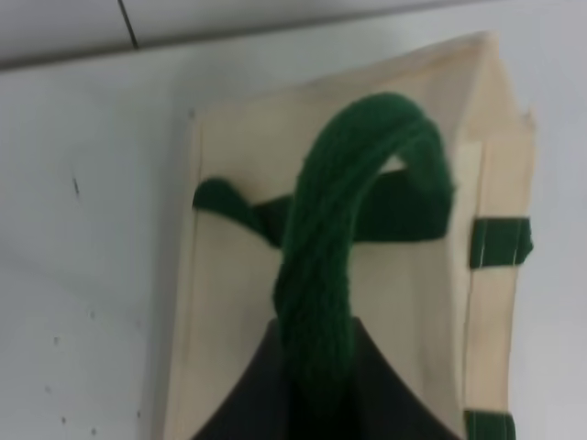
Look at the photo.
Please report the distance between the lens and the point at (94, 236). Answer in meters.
0.432 meters
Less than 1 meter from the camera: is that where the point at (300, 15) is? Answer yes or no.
yes
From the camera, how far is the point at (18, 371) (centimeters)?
41.1 centimeters
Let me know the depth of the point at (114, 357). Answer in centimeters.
41.9 centimeters
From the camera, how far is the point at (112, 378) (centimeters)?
41.6 centimeters
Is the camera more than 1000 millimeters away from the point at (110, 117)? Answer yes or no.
no
